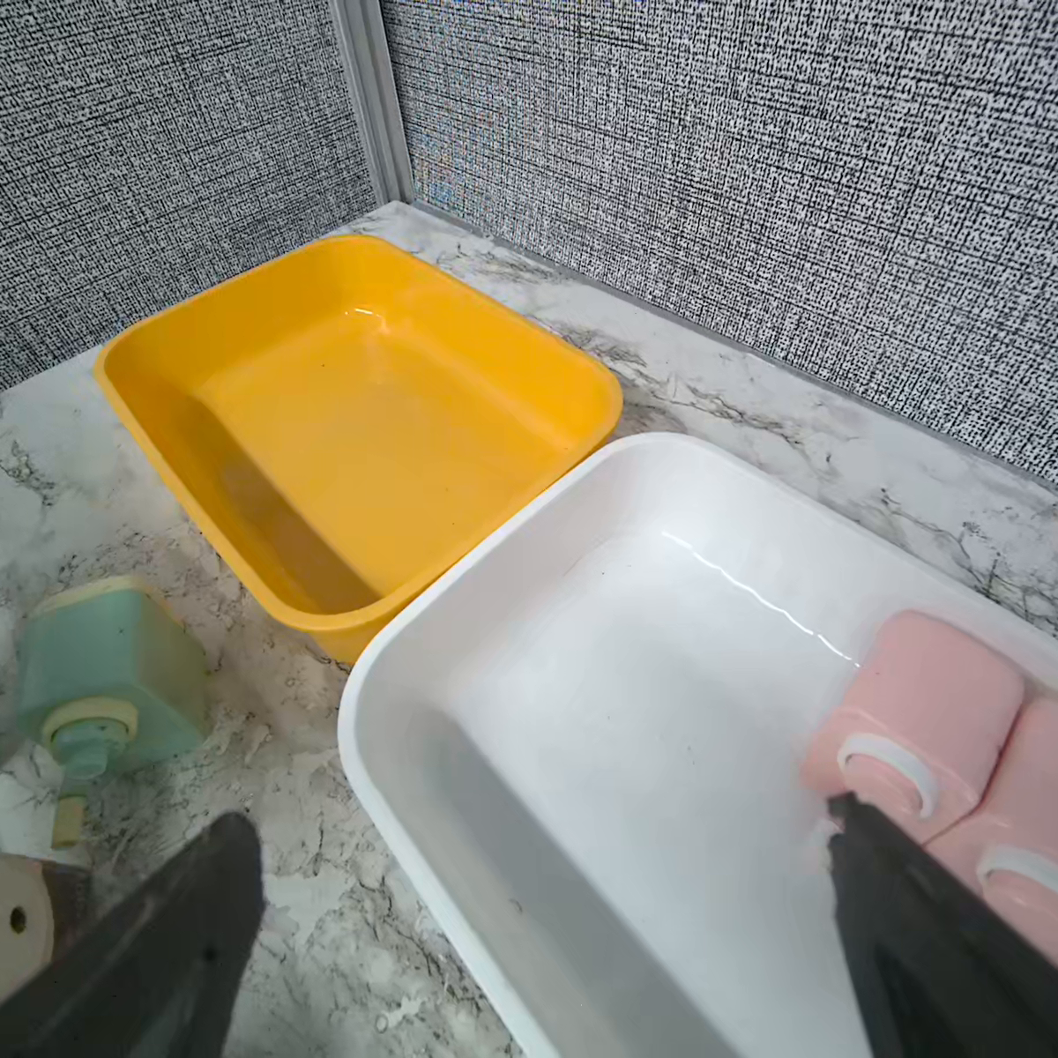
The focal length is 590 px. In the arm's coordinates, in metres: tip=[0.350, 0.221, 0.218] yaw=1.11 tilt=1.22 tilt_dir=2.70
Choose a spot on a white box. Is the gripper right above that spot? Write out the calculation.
White box: at (415, 660)
Spot straight below the gripper: (567, 1011)
Gap right in the image ~ -0.074 m
Gap up in the image ~ 0.125 m
Image right, in the arm's axes = (cos(yaw), sin(yaw)) = (cos(1.11), sin(1.11)) = (0.445, 0.896)
Image up, in the arm's axes = (-sin(yaw), cos(yaw)) = (-0.896, 0.445)
Move = gap right * image right + gap up * image up = -0.074 * (0.445, 0.896) + 0.125 * (-0.896, 0.445) = (-0.145, -0.011) m
Goal = tip + move = (0.350, 0.221) + (-0.145, -0.011) = (0.205, 0.210) m
Distance to move = sqrt((-0.145)**2 + (-0.011)**2) = 0.145 m
Lined up (within 0.02 m)? 0.145 >= 0.02, so no
